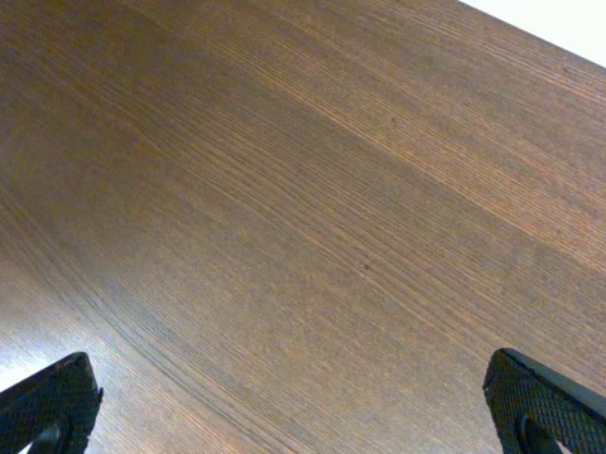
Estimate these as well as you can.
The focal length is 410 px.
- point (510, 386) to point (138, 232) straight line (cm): 35.5
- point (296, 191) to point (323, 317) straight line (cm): 11.1
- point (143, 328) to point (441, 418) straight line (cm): 26.4
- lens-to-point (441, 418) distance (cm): 32.2
